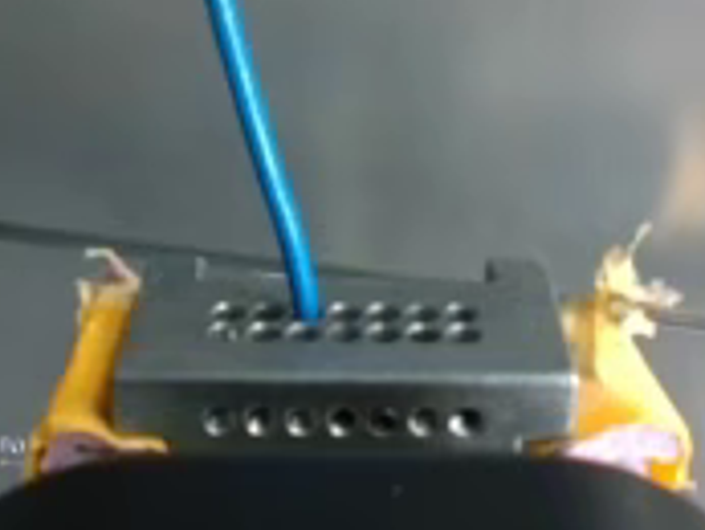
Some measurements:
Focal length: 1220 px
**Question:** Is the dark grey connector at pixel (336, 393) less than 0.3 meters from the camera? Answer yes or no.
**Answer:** yes

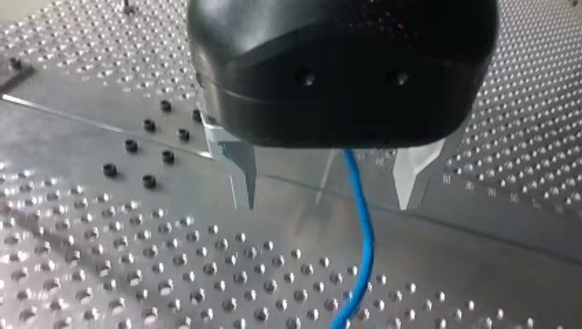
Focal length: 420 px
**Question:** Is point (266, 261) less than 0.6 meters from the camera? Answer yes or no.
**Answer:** yes

